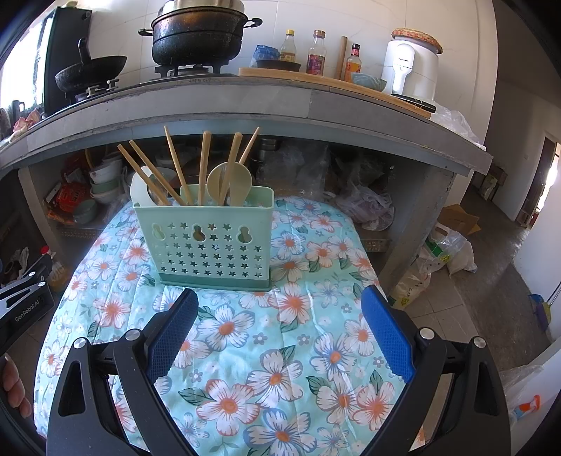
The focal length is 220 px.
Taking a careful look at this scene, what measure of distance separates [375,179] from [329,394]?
667 millimetres

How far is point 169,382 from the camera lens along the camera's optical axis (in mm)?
184

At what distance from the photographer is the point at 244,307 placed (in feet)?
0.92

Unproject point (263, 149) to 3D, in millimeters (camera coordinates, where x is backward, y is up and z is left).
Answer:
(-820, 329, 60)

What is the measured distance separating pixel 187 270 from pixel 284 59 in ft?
2.60

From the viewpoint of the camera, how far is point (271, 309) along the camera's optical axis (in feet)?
0.93

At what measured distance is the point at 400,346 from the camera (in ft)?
0.22

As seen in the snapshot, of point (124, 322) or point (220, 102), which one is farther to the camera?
point (220, 102)

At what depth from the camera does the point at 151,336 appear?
0.07 metres

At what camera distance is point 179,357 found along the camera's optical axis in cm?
21.4

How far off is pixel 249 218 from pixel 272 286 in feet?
0.42

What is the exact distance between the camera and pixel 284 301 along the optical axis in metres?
0.30

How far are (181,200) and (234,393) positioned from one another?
0.814 ft

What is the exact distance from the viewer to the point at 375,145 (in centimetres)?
41.4

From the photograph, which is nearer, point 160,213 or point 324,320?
point 160,213

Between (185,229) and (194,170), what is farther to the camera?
(194,170)

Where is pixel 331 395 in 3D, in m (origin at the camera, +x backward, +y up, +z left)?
(-0.199, -0.197, -0.064)
